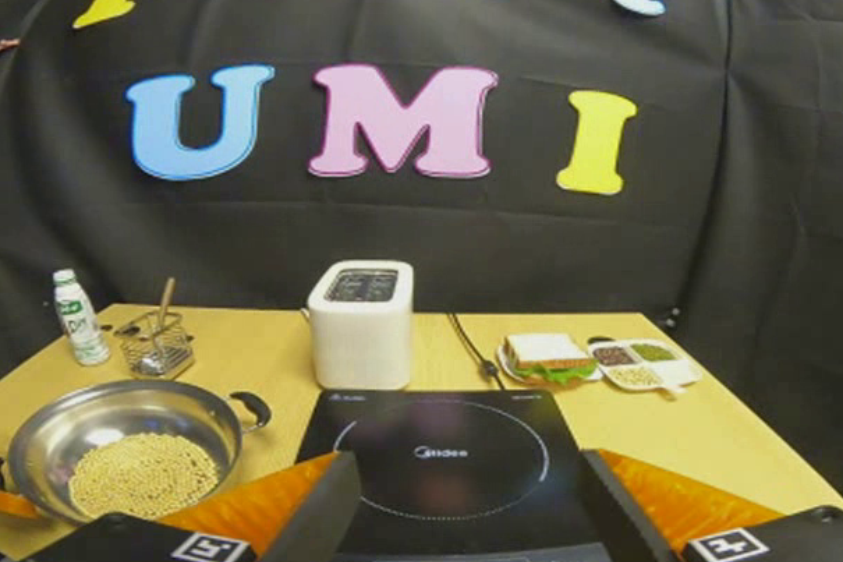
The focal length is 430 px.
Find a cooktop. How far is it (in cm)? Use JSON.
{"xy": [445, 463], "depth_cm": 37.7}
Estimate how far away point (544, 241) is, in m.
0.953
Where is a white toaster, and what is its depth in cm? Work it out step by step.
Position in the image: (361, 324)
Opposite edges: (310, 325), (413, 325)
Apparent size = 413 - 310 = 103 px
True size ~ 12.6 cm
Distance = focal length * true size / apparent size = 430 * 12.6 / 103 = 52.6 cm
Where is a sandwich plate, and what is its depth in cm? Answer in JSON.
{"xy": [549, 356], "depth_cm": 57.9}
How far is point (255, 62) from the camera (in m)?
0.664
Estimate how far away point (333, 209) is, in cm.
85.7
